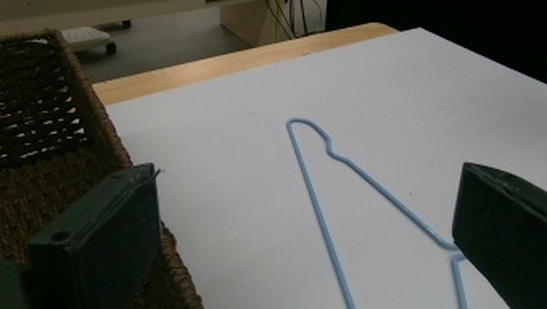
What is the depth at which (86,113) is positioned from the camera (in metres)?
0.266

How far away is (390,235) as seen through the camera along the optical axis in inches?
11.73

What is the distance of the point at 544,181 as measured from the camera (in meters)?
0.367

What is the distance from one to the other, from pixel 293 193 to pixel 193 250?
4.15 inches

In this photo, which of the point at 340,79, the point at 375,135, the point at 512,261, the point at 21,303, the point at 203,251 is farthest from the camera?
the point at 340,79

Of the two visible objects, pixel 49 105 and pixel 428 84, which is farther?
pixel 428 84

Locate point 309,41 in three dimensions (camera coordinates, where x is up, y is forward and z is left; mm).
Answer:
(207, 641, -66)

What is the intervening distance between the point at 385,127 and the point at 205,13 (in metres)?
2.094

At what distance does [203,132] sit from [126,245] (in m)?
0.318

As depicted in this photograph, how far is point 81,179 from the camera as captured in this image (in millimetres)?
314

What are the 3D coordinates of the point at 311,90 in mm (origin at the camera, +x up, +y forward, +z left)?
(86, 474, -51)

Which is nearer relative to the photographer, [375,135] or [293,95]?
[375,135]

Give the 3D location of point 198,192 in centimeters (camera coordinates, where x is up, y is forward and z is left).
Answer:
(-3.5, 32.0, 6.9)

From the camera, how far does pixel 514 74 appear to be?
1.823 feet

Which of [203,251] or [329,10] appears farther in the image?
[329,10]

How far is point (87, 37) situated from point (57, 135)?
155.1 centimetres

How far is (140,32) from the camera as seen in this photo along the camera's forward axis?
6.381ft

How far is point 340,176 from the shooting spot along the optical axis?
0.350m

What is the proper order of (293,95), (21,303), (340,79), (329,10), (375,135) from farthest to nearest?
(329,10), (340,79), (293,95), (375,135), (21,303)

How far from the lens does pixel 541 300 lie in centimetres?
6.9

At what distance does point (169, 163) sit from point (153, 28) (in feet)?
6.263

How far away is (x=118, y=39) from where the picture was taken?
1866 millimetres

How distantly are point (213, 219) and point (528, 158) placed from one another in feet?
1.170
